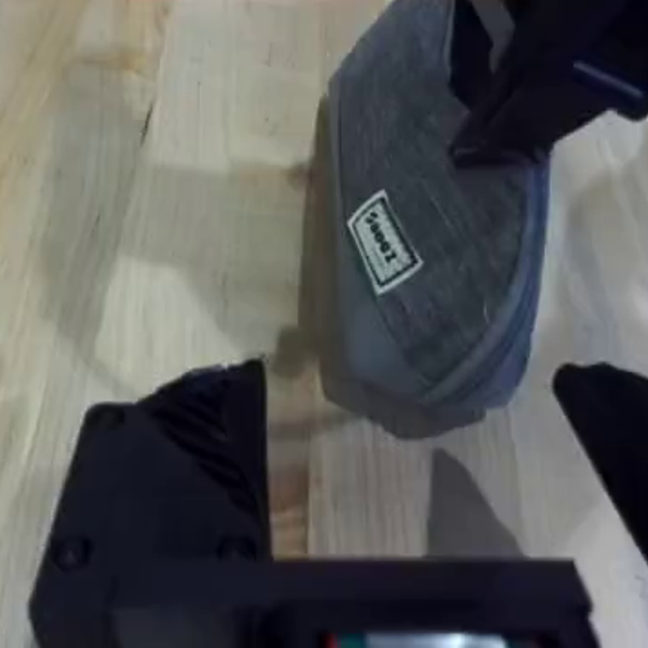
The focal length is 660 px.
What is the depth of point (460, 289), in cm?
22.4
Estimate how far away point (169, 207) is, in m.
0.31
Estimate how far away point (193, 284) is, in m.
0.29
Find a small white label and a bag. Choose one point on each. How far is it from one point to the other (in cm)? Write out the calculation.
Small white label: pixel (380, 238), depth ≈ 25.0 cm
Bag: pixel (441, 267), depth ≈ 23.0 cm
Difference in the image plane ≈ 2.2 cm
Depth difference = 25.0 - 23.0 = 2.0 cm
Total distance = √(difference in the image plane² + depth difference²) = √(2.2² + 2.0²) = 3.0 cm
